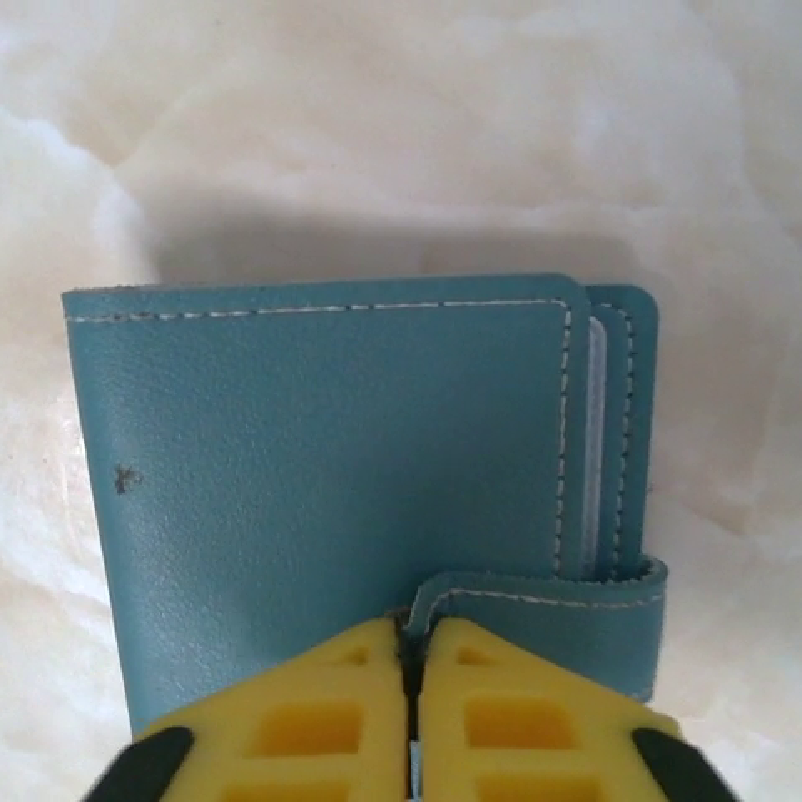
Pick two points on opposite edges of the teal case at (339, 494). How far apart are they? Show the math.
Real span ≈ 7.7 cm
Edges: (95, 510), (646, 476)
Span in the image = √((646 − 95)² + (510 − 476)²) = 552 px
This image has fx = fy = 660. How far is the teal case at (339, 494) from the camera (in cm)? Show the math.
Depth = focal length × real span / span in the image = 660 × 7.7 / 552 = 9.2 cm
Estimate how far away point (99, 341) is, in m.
0.082
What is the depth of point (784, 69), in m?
0.086
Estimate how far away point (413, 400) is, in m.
0.087
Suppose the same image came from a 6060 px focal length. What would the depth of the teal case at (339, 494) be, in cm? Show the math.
Depth = focal length × real span / span in the image = 6060 × 7.7 / 552 = 84.5 cm
